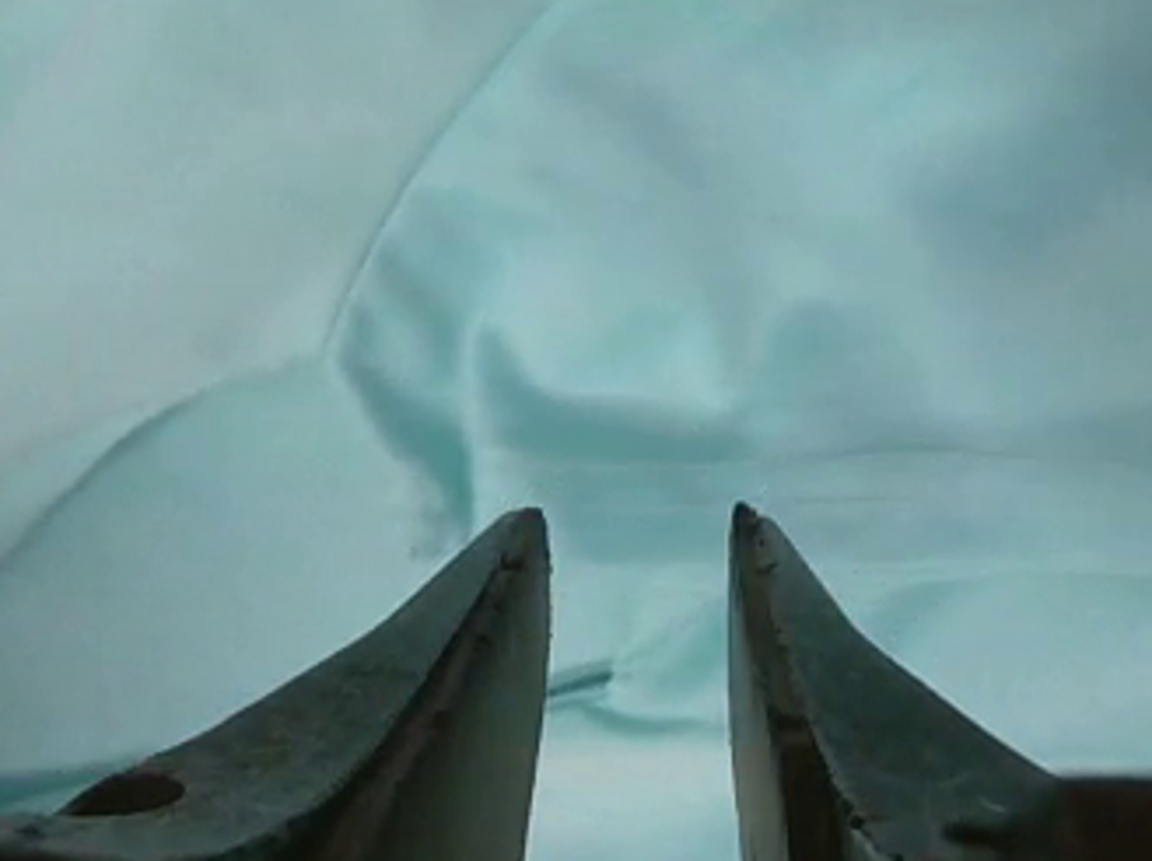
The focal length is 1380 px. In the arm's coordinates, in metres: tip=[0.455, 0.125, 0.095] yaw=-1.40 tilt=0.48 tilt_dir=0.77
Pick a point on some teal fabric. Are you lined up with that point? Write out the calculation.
Teal fabric: at (908, 50)
Going straight down, the gripper lands at: (802, 260)
Error right in the picture ≈ 0.014 m
Error up in the picture ≈ 0.035 m
Picture right, in the arm's axes = (cos(yaw), sin(yaw)) = (cos(-1.40), sin(-1.40)) = (0.170, -0.985)
Picture up, in the arm's axes = (-sin(yaw), cos(yaw)) = (0.985, 0.170)
Move = error right × picture right + error up × picture up = 0.014 × (0.170, -0.985) + 0.035 × (0.985, 0.170) = (0.037, -0.008) m
Goal = tip + move = (0.455, 0.125) + (0.037, -0.008) = (0.492, 0.117) m
Length of the move = √(0.037² + (-0.008)²) = 0.038 m
Lined up (within 0.02 m)? 0.038 ≥ 0.02, so no
